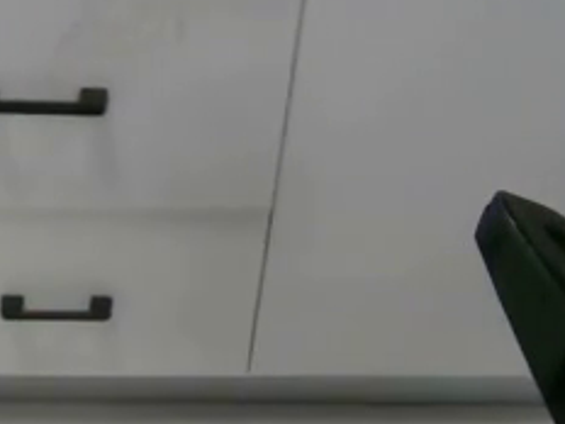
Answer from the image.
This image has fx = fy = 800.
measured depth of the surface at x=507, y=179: 67 centimeters.
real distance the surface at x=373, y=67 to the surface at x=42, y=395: 49 centimeters.
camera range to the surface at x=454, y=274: 73 centimeters.
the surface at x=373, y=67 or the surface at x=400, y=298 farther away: The surface at x=400, y=298.
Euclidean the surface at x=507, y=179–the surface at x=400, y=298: 14 centimeters.
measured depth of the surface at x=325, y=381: 85 centimeters.
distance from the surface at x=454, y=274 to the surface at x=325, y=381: 20 centimeters.
